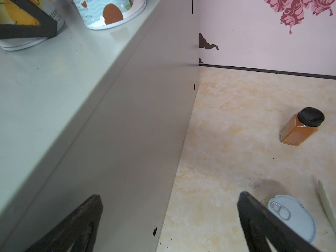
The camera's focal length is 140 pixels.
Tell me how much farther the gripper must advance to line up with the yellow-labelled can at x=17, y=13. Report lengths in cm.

10.4 centimeters

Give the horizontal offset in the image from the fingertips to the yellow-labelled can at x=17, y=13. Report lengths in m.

left: 0.144 meters

